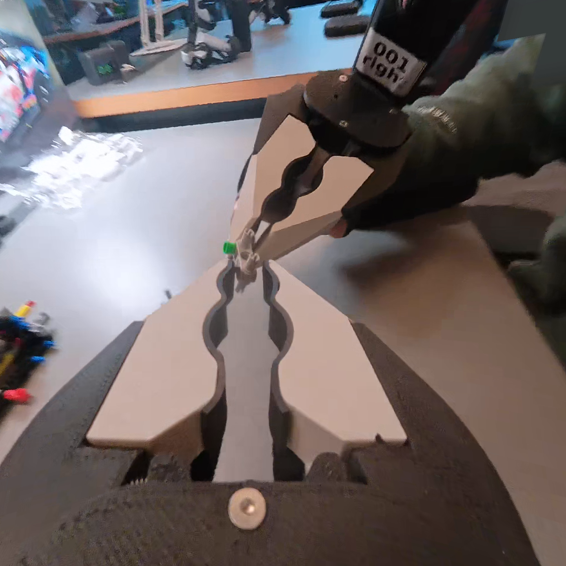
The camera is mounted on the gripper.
The actual distance between pixel <505, 182> and pixel <336, 263> is close to 347 mm.
From the camera's viewpoint, the closer of pixel <336, 263> and pixel <101, 175> is pixel <336, 263>.
Along the camera's viewing axis, pixel <120, 446> is 59 mm out.
Ranking pixel <277, 471> and pixel <538, 384> by depth, the farther comes out as pixel <538, 384>.
The depth at pixel <442, 339> is 244 mm.
In the real scene, pixel <538, 384> and pixel <101, 175> are separated by 577 mm, point to point.
Pixel <505, 182> sits 500 mm from the camera.
